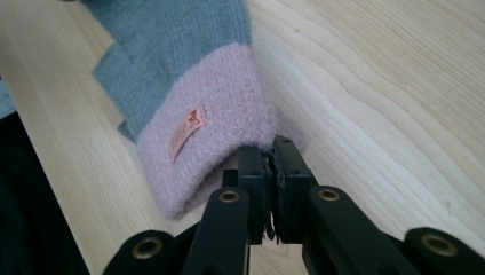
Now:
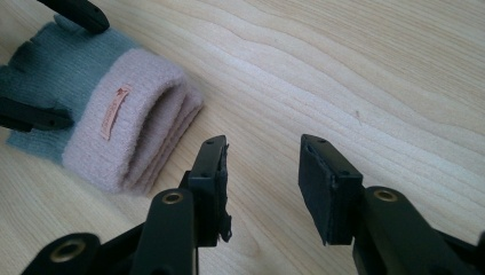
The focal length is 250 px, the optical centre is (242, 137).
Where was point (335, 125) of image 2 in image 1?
[423, 208]
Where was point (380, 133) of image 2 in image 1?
[467, 231]
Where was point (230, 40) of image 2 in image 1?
[337, 91]
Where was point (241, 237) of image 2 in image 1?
out of view
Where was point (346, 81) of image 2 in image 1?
[443, 168]
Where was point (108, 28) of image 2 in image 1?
moved
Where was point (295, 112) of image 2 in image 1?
[387, 184]
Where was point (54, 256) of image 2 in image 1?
on the gripper
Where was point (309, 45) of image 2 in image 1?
[414, 120]
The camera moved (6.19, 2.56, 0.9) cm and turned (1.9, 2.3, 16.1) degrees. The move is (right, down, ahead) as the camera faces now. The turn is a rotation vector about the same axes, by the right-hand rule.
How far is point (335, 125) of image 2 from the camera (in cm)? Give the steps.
Match in image 1: (423, 208)
Lens distortion: small
Corrected for the turn = (423, 208) rotated by (-1.9, -2.3, -16.1) degrees = (423, 164)
Shift in x = 423 - 335 = 88 px
Pixels from centre = 423 - 242 = 181 px
Depth = (focal length * move right - pixels from centre * move ahead) / shift = (250 * 6.19 - 181 * 0.9) / 88 = (1547.5 - 162.9) / 88 = 1384.6 / 88 = 15.7 cm
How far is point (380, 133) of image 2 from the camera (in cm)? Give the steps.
Match in image 1: (467, 231)
Lens distortion: small
Corrected for the turn = (467, 231) rotated by (-1.9, -2.3, -16.1) degrees = (469, 174)
Shift in x = 469 - 380 = 89 px
Pixels from centre = 469 - 242 = 227 px
Depth = (focal length * move right - pixels from centre * move ahead) / shift = (250 * 6.19 - 227 * 0.9) / 89 = (1547.5 - 204.3) / 89 = 1343.2 / 89 = 15.1 cm
